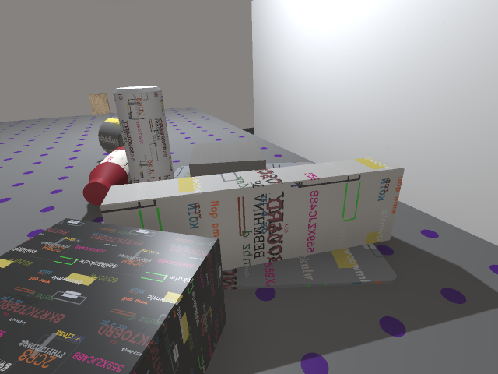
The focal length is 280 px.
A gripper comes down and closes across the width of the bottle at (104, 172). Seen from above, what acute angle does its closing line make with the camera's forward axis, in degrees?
81
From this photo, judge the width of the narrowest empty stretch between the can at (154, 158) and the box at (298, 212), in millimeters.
119
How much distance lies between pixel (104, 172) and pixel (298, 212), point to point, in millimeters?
254
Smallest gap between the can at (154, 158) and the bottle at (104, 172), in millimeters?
10
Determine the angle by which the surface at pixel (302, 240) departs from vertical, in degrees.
0
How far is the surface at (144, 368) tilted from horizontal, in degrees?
90
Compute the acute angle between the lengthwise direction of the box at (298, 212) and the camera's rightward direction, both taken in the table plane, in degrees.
14
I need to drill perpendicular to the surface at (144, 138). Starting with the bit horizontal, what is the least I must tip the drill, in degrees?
0
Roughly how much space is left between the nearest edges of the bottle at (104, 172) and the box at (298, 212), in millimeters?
119
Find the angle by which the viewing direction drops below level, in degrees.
23
